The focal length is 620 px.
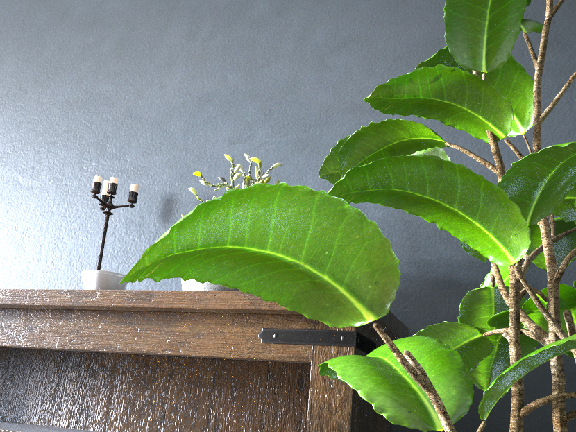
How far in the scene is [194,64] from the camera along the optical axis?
2132 mm

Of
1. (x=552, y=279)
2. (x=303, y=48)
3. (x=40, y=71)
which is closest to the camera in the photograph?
(x=552, y=279)

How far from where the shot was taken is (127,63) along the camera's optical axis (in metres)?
2.24

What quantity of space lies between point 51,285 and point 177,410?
0.66 m

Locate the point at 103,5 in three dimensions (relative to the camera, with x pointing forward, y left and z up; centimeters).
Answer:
(239, 72, 82)

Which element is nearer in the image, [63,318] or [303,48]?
[63,318]

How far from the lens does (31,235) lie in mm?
2137

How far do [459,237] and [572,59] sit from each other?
3.60ft

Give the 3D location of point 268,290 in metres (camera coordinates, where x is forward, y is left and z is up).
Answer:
(0.60, 0.02, -0.07)

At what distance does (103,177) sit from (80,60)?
0.53 meters

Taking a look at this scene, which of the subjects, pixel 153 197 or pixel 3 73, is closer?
pixel 153 197

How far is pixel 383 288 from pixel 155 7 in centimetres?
199

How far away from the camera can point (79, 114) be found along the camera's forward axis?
2245mm

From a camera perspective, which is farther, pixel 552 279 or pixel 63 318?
pixel 63 318

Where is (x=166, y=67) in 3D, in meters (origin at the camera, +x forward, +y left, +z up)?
(2.17, 0.43, 0.52)

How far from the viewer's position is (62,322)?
1.46 m

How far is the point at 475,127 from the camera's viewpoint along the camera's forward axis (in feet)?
3.15

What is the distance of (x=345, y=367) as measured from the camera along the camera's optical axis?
2.27 ft

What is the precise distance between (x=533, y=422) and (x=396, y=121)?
850 millimetres

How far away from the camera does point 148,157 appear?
6.79 feet

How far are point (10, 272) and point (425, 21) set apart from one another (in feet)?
5.25

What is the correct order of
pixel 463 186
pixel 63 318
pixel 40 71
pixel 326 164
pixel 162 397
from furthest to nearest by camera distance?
pixel 40 71, pixel 162 397, pixel 63 318, pixel 326 164, pixel 463 186

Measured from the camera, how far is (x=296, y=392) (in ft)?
5.24
